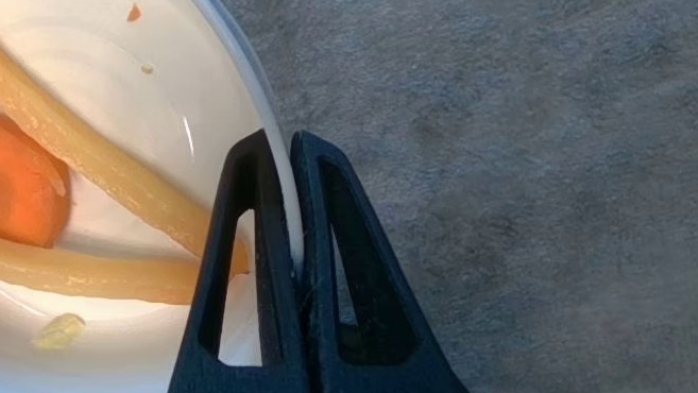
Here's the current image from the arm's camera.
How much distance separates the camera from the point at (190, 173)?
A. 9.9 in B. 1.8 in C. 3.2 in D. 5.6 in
D
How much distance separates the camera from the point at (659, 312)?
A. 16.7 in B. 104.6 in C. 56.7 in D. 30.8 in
D
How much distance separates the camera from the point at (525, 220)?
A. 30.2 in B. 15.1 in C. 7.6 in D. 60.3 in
A
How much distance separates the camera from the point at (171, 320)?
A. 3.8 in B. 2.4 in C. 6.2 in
C
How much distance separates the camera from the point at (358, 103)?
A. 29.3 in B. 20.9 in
A
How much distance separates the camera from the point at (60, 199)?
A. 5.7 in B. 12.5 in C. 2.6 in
A
